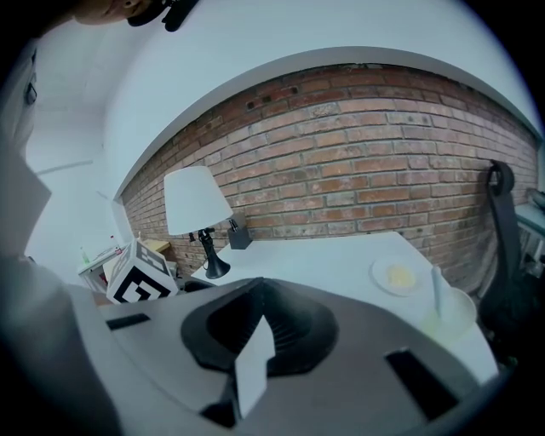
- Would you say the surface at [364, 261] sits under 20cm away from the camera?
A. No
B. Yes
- A. No
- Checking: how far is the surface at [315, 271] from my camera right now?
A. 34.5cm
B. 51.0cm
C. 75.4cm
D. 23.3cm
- A. 34.5cm
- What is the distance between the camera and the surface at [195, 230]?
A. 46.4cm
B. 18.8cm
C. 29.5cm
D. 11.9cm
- C. 29.5cm
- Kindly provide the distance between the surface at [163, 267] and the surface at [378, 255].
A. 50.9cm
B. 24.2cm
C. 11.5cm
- A. 50.9cm
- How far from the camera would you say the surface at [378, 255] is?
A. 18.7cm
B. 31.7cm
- B. 31.7cm
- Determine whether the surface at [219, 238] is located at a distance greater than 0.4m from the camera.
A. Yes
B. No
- A. Yes
